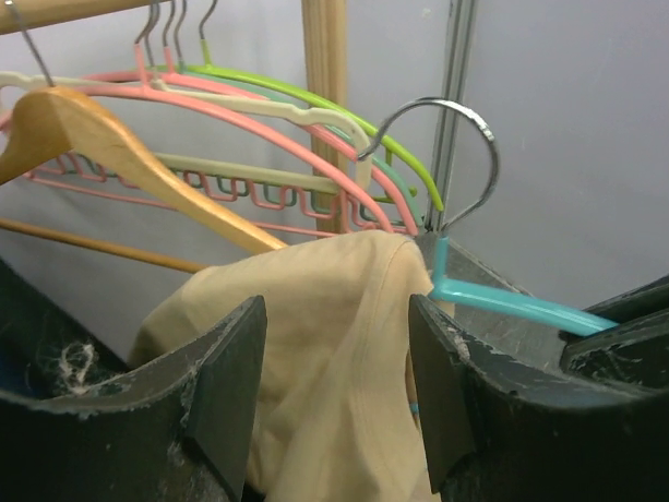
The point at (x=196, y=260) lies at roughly 64.7 cm from the camera.
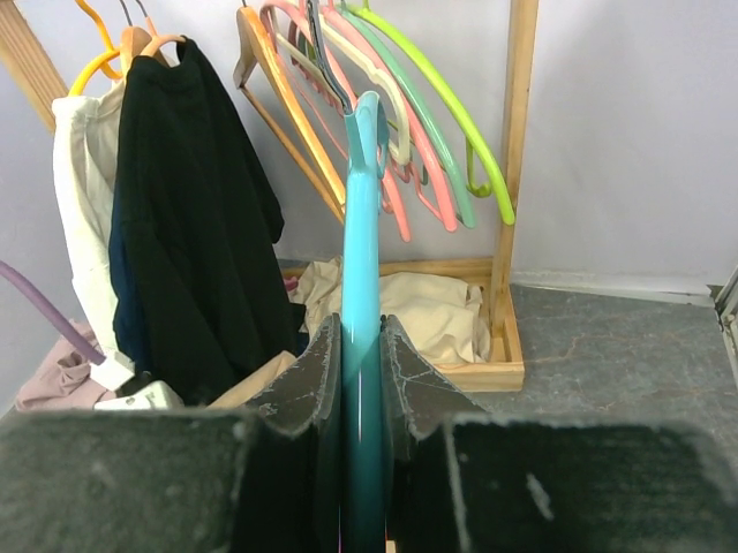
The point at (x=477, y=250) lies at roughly 78.9 cm from the camera.
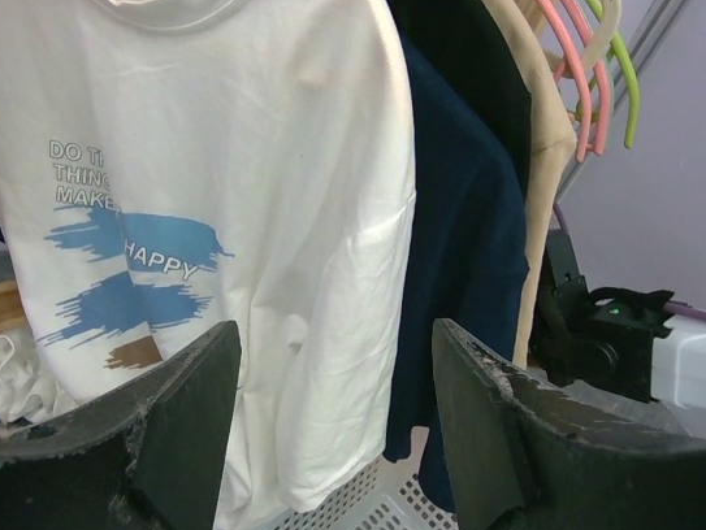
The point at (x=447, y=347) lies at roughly 12.4 cm from the camera.
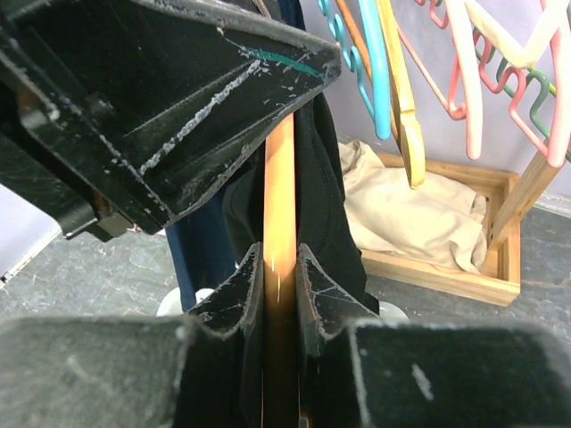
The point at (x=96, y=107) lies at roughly 8.6 cm from the camera.
